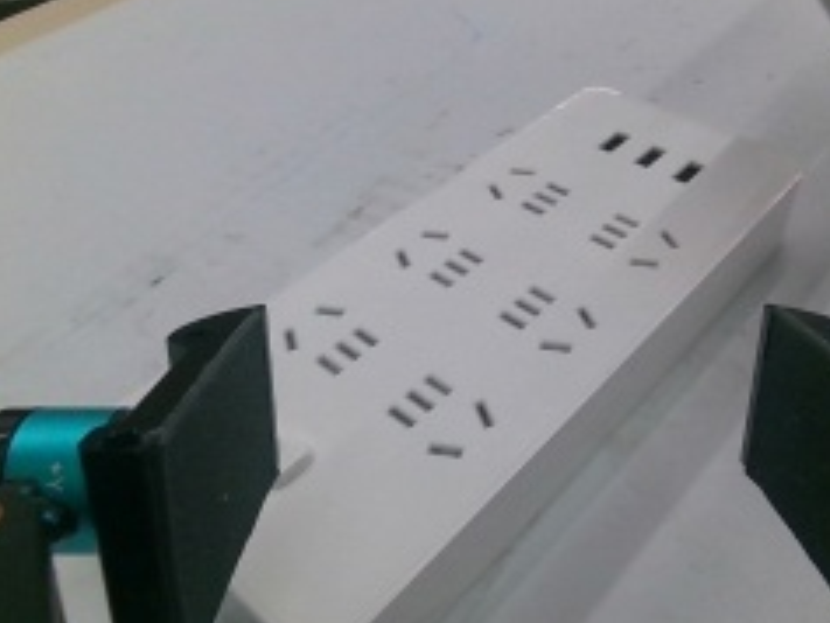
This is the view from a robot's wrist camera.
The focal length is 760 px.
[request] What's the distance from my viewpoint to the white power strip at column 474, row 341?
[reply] approximately 19.7 cm
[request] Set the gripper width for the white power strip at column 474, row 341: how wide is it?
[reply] approximately 9.0 cm
